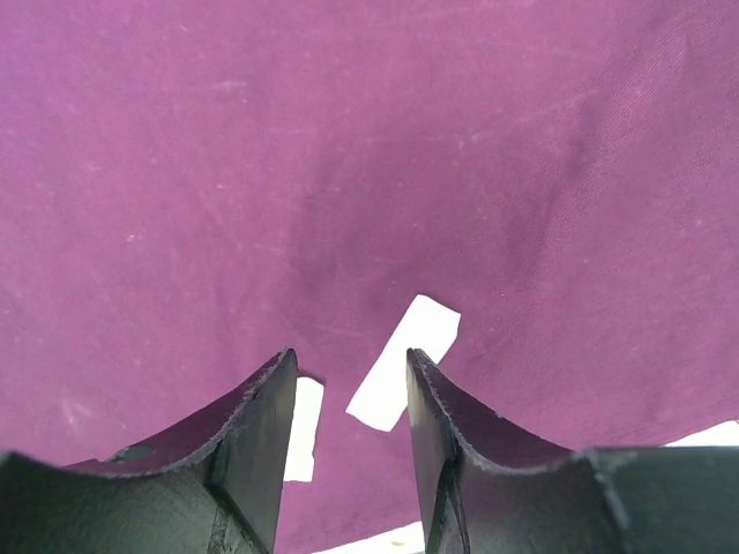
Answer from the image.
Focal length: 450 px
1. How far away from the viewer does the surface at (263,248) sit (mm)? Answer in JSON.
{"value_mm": 186}
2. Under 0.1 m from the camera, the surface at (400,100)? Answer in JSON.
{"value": false}
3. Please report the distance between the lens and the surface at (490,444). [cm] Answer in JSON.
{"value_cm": 7.4}
